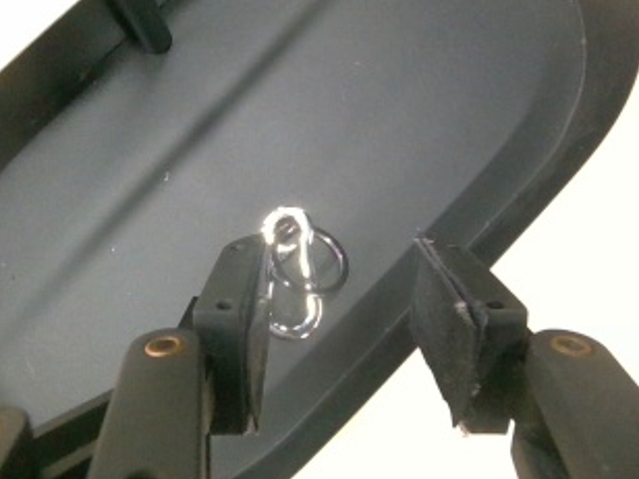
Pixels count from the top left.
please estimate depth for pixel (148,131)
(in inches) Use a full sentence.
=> From the lens, pixel (148,131) is about 6.6 inches away.
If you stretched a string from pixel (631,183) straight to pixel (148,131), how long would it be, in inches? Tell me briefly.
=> Straight-line distance, pixel (631,183) to pixel (148,131): 7.7 inches.
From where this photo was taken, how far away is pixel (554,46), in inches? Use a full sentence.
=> The z-distance from the camera to pixel (554,46) is 7.3 inches.
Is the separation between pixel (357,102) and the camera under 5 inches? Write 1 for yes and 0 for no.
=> 0
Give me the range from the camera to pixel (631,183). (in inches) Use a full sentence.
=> The distance from the camera to pixel (631,183) is 7.5 inches.
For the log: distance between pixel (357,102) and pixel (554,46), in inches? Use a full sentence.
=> The 3D distance between pixel (357,102) and pixel (554,46) comes to 3.3 inches.
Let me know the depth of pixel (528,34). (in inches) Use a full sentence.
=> Looking through the camera, pixel (528,34) is about 7.3 inches away.
